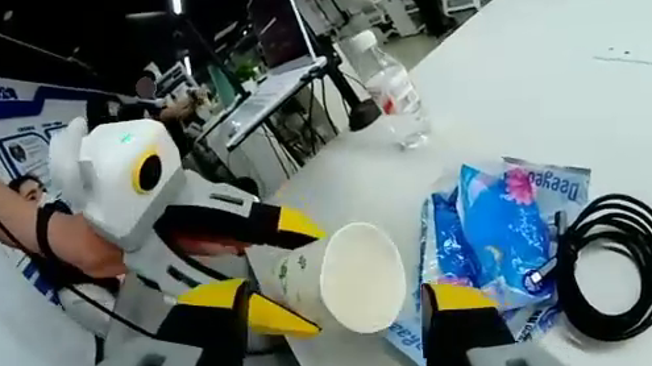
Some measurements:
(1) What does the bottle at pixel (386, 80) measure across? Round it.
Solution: about 0.06 m
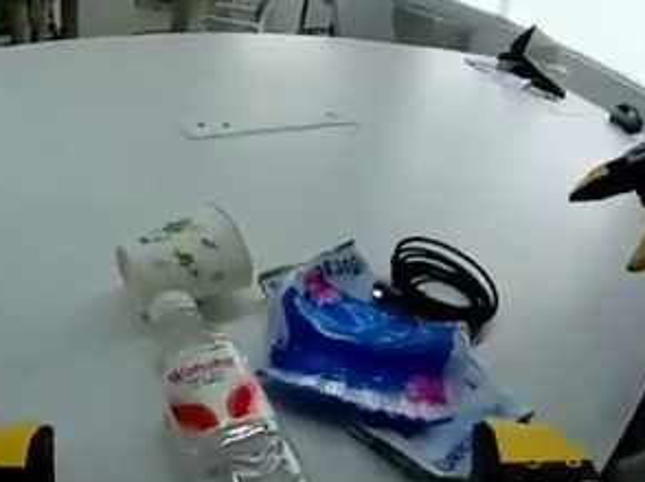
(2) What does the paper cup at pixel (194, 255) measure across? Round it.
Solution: about 0.06 m
